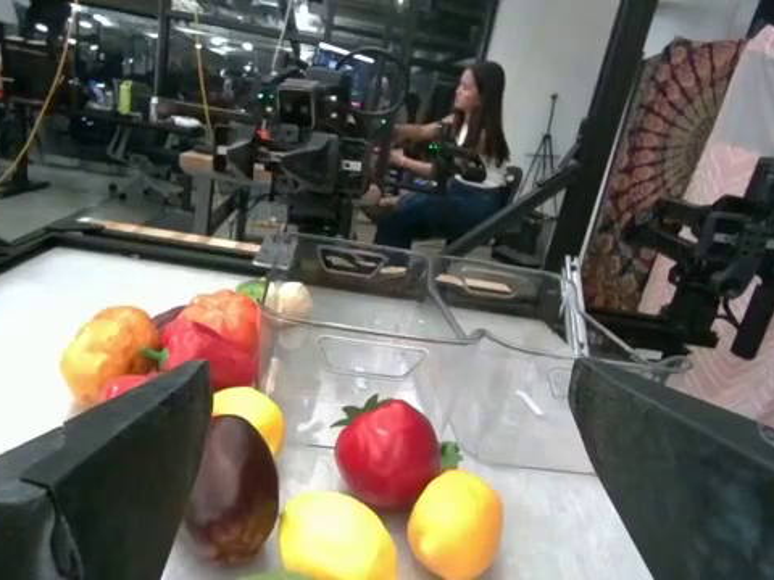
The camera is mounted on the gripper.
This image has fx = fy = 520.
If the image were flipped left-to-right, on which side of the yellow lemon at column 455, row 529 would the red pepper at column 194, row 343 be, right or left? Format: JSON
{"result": "right"}
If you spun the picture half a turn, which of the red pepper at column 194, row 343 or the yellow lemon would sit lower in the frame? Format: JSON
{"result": "the red pepper"}
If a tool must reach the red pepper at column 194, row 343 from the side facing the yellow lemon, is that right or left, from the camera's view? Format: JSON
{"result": "right"}
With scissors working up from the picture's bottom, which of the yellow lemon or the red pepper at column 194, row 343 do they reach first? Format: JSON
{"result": "the yellow lemon"}
